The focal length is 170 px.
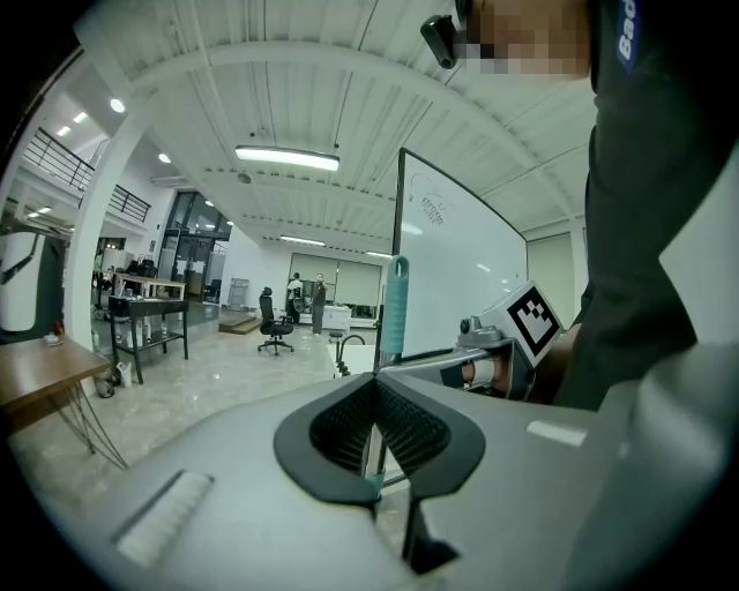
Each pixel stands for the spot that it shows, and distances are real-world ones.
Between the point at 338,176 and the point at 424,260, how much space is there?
7.850ft

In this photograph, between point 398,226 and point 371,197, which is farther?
point 371,197

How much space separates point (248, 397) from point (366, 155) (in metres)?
3.049

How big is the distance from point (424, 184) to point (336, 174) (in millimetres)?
2195

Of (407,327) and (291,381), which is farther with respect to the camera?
(291,381)

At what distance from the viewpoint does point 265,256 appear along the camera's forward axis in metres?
4.350

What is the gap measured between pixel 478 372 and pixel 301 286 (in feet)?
15.877

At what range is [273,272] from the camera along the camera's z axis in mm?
4443

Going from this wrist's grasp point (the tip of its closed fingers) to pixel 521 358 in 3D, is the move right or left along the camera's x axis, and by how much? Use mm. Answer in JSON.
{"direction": "right", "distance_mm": 119}

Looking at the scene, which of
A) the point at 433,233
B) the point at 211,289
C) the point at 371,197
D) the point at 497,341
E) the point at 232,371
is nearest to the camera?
the point at 497,341

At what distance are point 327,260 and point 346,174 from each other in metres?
2.770

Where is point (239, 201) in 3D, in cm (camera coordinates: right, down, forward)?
(-275.8, -179.2, 285.9)

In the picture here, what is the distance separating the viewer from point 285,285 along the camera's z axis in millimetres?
4549

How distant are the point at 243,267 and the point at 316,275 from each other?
7.015 feet

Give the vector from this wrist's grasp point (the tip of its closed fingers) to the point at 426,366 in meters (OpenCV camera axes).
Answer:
(0.037, 0.013, 0.026)

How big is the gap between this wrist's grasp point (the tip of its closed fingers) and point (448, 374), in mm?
65

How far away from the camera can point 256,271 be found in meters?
4.304

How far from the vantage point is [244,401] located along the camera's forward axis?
1.326m

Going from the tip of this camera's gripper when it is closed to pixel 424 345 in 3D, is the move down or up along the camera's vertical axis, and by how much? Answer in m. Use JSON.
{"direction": "down", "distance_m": 0.137}

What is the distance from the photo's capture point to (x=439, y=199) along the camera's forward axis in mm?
597

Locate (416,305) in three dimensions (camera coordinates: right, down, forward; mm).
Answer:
(135, 54, 530)

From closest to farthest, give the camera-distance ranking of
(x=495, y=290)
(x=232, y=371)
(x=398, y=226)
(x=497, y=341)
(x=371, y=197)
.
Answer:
1. (x=497, y=341)
2. (x=398, y=226)
3. (x=495, y=290)
4. (x=232, y=371)
5. (x=371, y=197)

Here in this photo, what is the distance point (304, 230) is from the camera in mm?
4166

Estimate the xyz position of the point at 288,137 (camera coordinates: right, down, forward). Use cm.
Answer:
(-96.7, -171.3, 149.6)

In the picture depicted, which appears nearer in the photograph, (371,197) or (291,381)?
(291,381)

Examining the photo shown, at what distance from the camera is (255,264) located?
4.282 m

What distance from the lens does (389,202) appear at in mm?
2824
